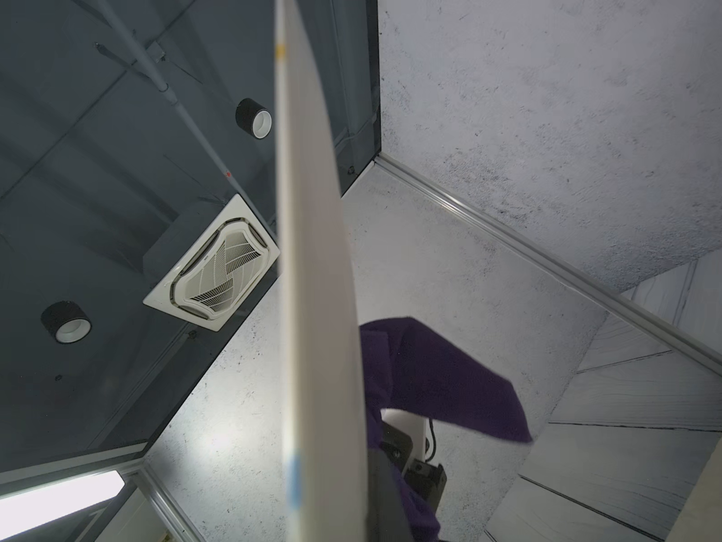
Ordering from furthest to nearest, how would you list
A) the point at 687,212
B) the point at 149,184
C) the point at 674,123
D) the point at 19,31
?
1. the point at 149,184
2. the point at 19,31
3. the point at 687,212
4. the point at 674,123

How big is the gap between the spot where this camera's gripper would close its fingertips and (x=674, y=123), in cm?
59.7

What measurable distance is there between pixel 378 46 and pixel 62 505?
3.177 feet

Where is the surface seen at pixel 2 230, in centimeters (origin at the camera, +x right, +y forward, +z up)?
(-162.0, 125.9, 17.3)

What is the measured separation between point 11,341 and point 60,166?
0.92 m

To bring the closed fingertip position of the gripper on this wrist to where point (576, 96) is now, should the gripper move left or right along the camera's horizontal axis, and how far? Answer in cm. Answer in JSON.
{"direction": "right", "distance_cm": 32.1}

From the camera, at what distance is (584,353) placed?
69.6 centimetres

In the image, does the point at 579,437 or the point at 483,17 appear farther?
the point at 579,437

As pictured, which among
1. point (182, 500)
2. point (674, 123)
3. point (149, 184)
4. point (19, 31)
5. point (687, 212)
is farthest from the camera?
point (149, 184)

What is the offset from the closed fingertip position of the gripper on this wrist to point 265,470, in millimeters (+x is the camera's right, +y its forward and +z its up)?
(-203, 530, -348)

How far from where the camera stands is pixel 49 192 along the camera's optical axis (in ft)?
4.41

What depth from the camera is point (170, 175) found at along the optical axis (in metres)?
1.78

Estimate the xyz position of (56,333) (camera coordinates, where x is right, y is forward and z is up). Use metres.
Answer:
(-1.235, 1.123, -0.232)

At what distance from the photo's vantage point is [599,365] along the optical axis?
68.7cm

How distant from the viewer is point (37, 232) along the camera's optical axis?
4.473 feet

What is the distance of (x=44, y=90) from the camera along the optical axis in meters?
1.19

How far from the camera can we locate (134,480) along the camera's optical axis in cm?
61.9

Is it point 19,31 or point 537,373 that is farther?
point 19,31

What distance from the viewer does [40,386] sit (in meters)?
1.67

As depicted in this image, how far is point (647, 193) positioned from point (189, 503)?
102.4 centimetres

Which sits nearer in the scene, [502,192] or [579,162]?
[579,162]

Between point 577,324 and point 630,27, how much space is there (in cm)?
52.1

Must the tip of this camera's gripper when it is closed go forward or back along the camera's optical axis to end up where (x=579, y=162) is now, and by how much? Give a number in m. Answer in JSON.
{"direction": "forward", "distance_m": 0.460}

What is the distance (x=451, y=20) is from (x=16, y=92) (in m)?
1.65

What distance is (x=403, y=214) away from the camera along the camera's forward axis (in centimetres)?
79.6

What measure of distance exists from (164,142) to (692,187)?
6.758 feet

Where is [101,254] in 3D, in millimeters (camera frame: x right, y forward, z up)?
(-1500, 1645, 91)
